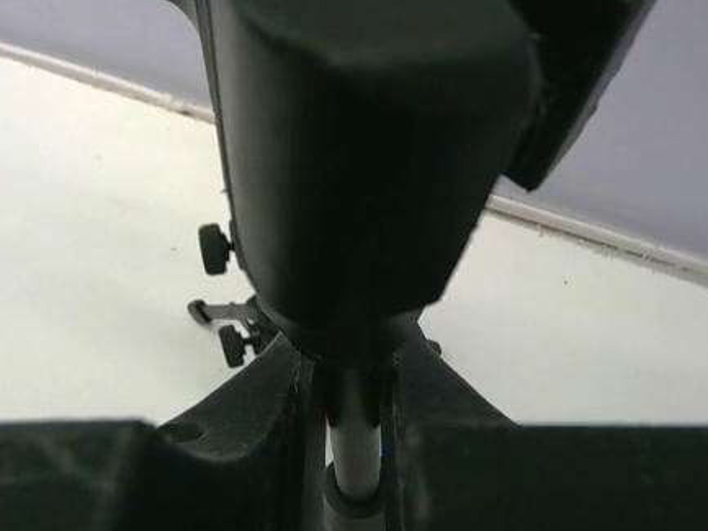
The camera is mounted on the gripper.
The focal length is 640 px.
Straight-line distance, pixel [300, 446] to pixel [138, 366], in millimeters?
approx. 350 millimeters

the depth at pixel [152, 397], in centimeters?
approx. 40.2 centimeters

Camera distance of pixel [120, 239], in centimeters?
approx. 47.5 centimeters

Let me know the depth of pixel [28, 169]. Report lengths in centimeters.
approx. 52.0 centimeters

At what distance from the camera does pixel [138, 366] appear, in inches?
approx. 16.3 inches

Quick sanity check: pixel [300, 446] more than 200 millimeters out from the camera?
no

